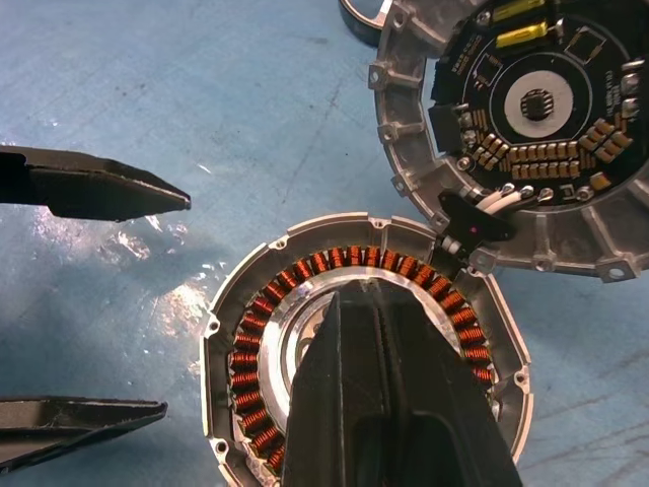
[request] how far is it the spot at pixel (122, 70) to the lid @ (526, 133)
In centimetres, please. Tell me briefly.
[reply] About 23 cm apart.
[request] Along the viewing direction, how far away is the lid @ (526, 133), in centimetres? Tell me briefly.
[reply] Roughly 10 cm from the viewpoint.
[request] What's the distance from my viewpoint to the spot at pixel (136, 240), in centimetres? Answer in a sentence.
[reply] It's about 18 cm away.
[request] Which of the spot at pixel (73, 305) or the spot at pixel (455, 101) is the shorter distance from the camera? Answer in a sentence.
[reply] It looks like the spot at pixel (455, 101) is nearer.
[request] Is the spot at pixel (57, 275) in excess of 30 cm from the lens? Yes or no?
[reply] no
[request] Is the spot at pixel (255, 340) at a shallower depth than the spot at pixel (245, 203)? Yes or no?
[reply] yes
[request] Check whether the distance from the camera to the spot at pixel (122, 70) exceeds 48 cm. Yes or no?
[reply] no
